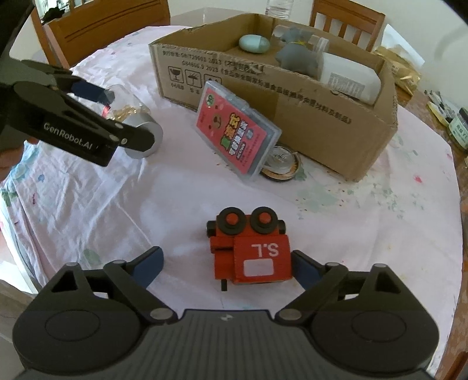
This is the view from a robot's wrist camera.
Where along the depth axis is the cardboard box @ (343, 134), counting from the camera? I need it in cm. About 15 centimetres
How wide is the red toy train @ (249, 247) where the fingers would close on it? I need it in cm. About 5 centimetres
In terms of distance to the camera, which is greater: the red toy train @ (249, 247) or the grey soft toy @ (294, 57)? The grey soft toy
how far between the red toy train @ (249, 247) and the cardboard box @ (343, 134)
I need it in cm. About 12 centimetres
